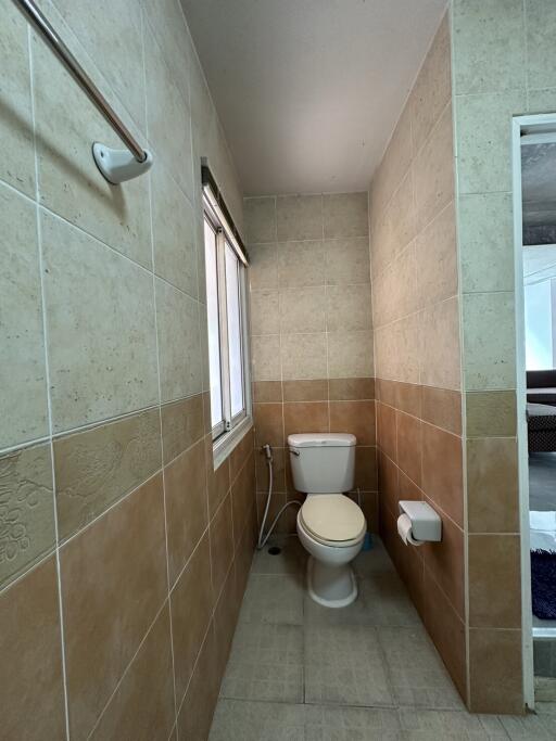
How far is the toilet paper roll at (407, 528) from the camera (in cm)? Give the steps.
Edges: (399, 515), (417, 546)
Actual span ≈ 14.7 cm
Apparent span = √((417 - 399)² + (546 - 515)²) = 36 px
Focal length ≈ 320 px
Depth = focal length × actual span / apparent span = 320 × 14.7 / 36 = 130.7 cm
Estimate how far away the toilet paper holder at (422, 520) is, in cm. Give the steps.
Edges: (416, 500), (416, 545)
Actual span ≈ 17.8 cm
Apparent span = 545 - 500 = 45 px
Depth = focal length × actual span / apparent span = 320 × 17.8 / 45 = 126.6 cm
